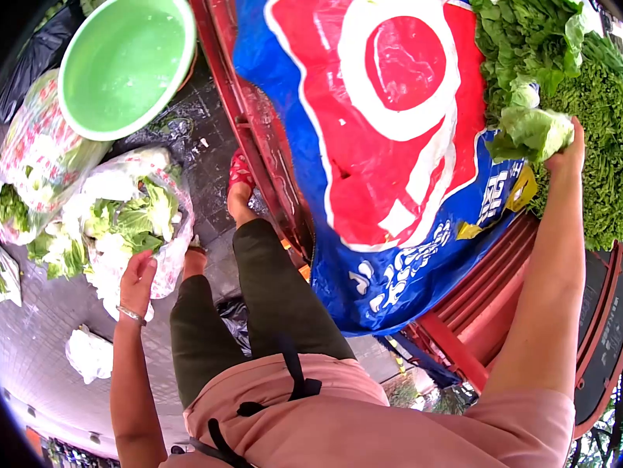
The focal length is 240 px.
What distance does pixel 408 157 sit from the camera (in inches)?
12.70

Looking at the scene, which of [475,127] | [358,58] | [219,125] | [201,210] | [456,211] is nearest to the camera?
[358,58]

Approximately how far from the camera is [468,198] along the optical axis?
1.603ft

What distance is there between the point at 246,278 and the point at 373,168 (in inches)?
14.51

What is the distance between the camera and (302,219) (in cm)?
67.5

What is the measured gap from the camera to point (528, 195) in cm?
55.3

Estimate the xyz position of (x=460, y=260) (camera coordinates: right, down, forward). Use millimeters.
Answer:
(419, 76, 582)

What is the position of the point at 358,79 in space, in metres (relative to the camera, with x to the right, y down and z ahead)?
(0.049, -0.175, 0.226)

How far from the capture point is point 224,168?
77.5 centimetres

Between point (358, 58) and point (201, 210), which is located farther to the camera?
point (201, 210)

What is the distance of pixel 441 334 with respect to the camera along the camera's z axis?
48.8 cm

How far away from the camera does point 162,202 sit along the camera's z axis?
0.672m

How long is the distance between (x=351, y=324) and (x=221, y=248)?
24.45 inches

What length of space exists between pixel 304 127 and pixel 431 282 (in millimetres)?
487

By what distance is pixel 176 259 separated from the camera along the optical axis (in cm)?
65.1

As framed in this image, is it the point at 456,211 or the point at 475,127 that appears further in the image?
the point at 456,211

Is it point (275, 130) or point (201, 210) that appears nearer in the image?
point (275, 130)

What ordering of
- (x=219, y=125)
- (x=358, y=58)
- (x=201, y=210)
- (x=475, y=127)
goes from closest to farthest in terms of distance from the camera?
1. (x=358, y=58)
2. (x=475, y=127)
3. (x=219, y=125)
4. (x=201, y=210)

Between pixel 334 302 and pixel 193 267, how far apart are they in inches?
20.82

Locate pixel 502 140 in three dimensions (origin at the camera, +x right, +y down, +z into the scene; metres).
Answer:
(0.306, -0.155, 0.274)

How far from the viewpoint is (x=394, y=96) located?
258 mm

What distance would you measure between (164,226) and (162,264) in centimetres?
13.7

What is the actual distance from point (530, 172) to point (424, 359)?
0.662 metres
